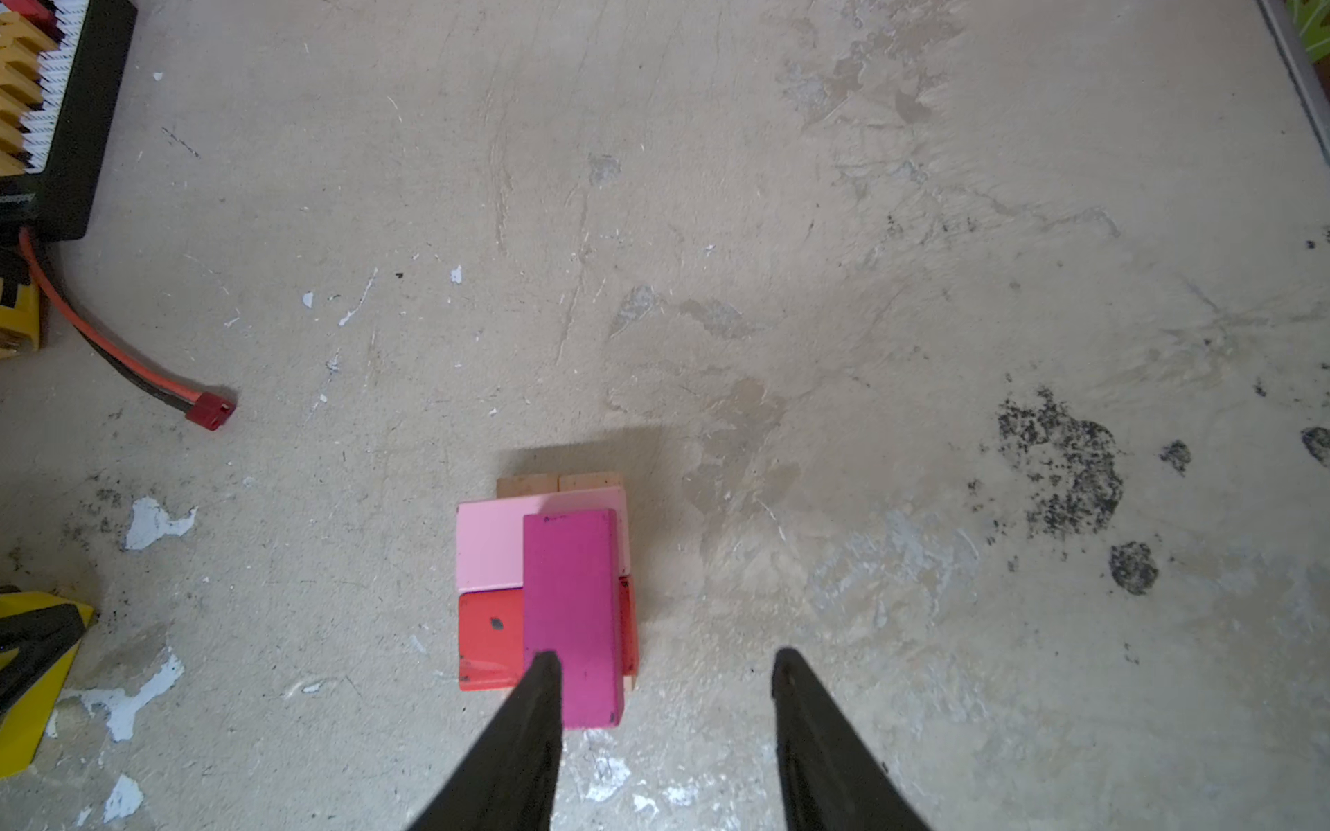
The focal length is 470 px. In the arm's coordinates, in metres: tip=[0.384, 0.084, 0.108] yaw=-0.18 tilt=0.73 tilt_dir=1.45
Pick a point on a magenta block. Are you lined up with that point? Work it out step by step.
Magenta block: pixel (572, 611)
Where the gripper would land if lowered straight down: (672, 615)
Error right in the image ≈ -0.030 m
Error up in the image ≈ 0.007 m
Image right, in the arm's axes = (cos(yaw), sin(yaw)) = (cos(-0.18), sin(-0.18)) = (0.984, -0.179)
Image up, in the arm's axes = (-sin(yaw), cos(yaw)) = (0.179, 0.984)
Move = error right × image right + error up × image up = -0.030 × (0.984, -0.179) + 0.007 × (0.179, 0.984) = (-0.028, 0.012) m
Target = tip + move = (0.384, 0.084) + (-0.028, 0.012) = (0.356, 0.096) m
Length of the move = √((-0.028)² + 0.012²) = 0.030 m
Lined up (within 0.02 m)? 0.030 ≥ 0.02, so no
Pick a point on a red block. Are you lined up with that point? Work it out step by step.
Red block: pixel (490, 645)
Where the gripper would land if lowered straight down: (672, 615)
Error right in the image ≈ -0.060 m
Error up in the image ≈ -0.005 m
Image right, in the arm's axes = (cos(yaw), sin(yaw)) = (cos(-0.18), sin(-0.18)) = (0.984, -0.179)
Image up, in the arm's axes = (-sin(yaw), cos(yaw)) = (0.179, 0.984)
Move = error right × image right + error up × image up = -0.060 × (0.984, -0.179) + (-0.005) × (0.179, 0.984) = (-0.060, 0.006) m
Target = tip + move = (0.384, 0.084) + (-0.060, 0.006) = (0.324, 0.090) m
Length of the move = √((-0.060)² + 0.006²) = 0.060 m
Lined up (within 0.02 m)? 0.060 ≥ 0.02, so no
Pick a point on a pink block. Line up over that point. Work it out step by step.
Pink block: pixel (489, 548)
Where the gripper would land if lowered straight down: (672, 615)
Error right in the image ≈ -0.063 m
Error up in the image ≈ 0.025 m
Image right, in the arm's axes = (cos(yaw), sin(yaw)) = (cos(-0.18), sin(-0.18)) = (0.984, -0.179)
Image up, in the arm's axes = (-sin(yaw), cos(yaw)) = (0.179, 0.984)
Move = error right × image right + error up × image up = -0.063 × (0.984, -0.179) + 0.025 × (0.179, 0.984) = (-0.058, 0.036) m
Target = tip + move = (0.384, 0.084) + (-0.058, 0.036) = (0.326, 0.120) m
Length of the move = √((-0.058)² + 0.036²) = 0.068 m
Already lined up (within 0.02 m)? 0.068 ≥ 0.02, so no
